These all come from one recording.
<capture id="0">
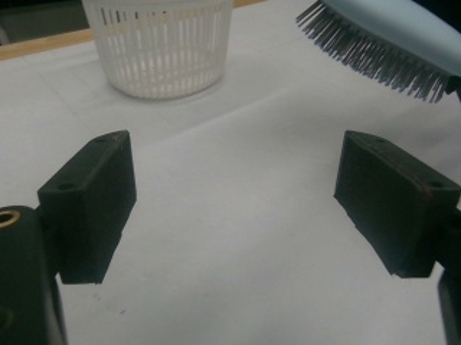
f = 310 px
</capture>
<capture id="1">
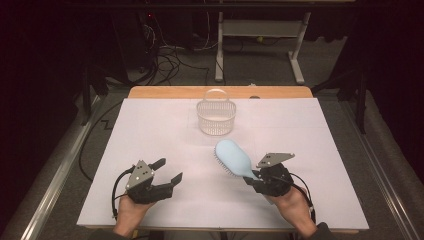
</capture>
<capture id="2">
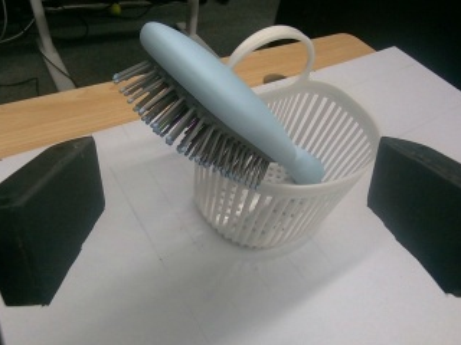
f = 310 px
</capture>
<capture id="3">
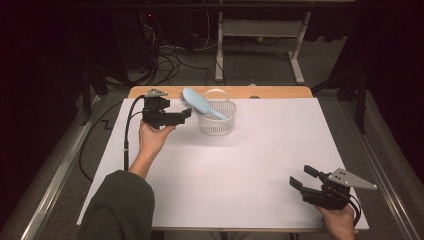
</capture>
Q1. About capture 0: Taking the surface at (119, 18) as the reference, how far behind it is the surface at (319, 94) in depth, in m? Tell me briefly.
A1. Roughly 0.092 m.

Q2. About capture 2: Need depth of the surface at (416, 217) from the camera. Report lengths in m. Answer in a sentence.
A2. It's roughly 0.081 m from the lens.

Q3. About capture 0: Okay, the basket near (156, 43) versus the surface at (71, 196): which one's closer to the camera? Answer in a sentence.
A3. I'd say the surface at (71, 196).

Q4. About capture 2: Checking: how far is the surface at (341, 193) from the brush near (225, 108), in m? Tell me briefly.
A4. About 0.130 m.

